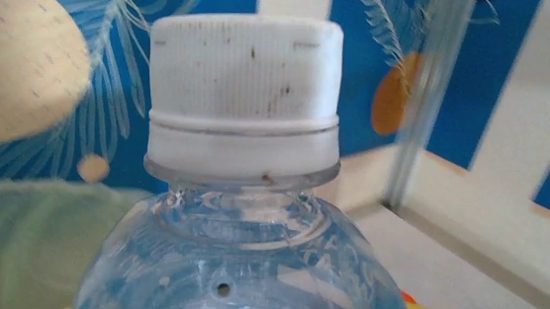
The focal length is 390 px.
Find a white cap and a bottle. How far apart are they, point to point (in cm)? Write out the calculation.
White cap: at (245, 85), depth ≈ 7.0 cm
Bottle: at (234, 295), depth ≈ 7.1 cm
Gap across the image ≈ 3.8 cm
Depth gap = 7.1 − 7.0 = 0.1 cm
Total distance = √(gap across the image² + depth gap²) = √(3.8² + 0.1²) = 3.8 cm
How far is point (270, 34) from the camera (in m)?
0.07
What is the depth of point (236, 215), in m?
0.08
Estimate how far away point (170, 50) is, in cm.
7.4
